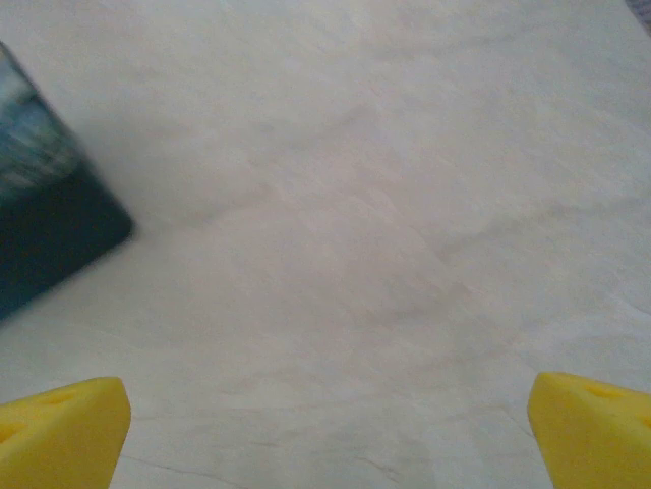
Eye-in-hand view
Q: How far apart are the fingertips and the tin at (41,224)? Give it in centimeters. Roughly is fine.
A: Approximately 19 cm
